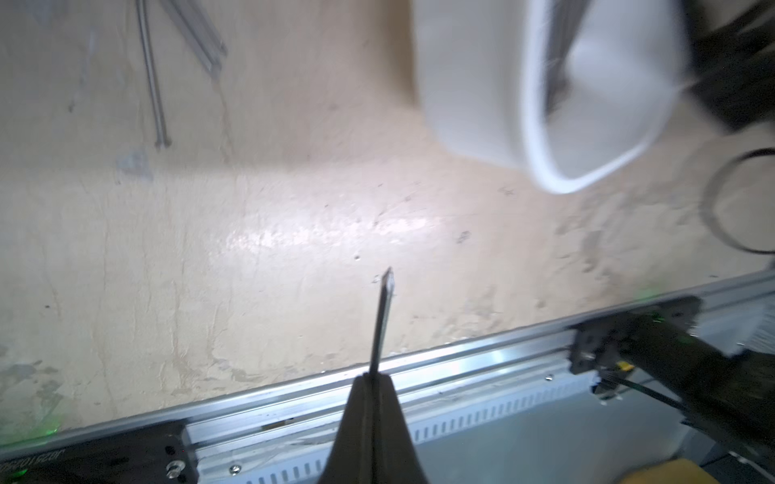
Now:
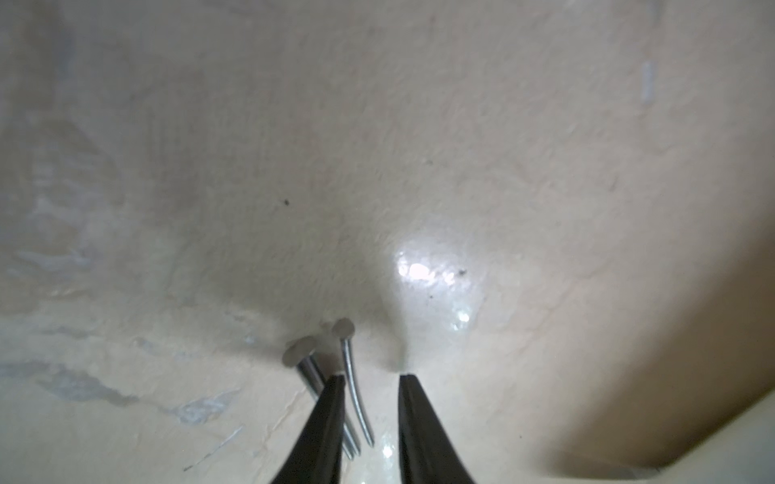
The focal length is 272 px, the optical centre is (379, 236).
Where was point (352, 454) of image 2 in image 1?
[209, 56]
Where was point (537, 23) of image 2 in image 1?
out of view
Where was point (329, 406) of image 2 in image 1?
on the gripper
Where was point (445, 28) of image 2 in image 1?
out of view
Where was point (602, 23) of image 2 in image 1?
out of view
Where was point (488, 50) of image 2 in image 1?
out of view
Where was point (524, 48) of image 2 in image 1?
out of view
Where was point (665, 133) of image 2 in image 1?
out of view
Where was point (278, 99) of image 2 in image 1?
out of view
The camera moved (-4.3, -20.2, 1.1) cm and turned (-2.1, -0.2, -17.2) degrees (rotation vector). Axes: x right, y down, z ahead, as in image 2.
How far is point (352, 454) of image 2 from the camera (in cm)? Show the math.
In image 1: (209, 56)
Lens distortion: small, but non-square pixels can throw off triangulation
Depth ≈ 12.1 cm
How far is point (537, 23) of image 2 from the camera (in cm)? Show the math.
In image 1: out of view, so can't triangulate
Depth ≈ 5.7 cm
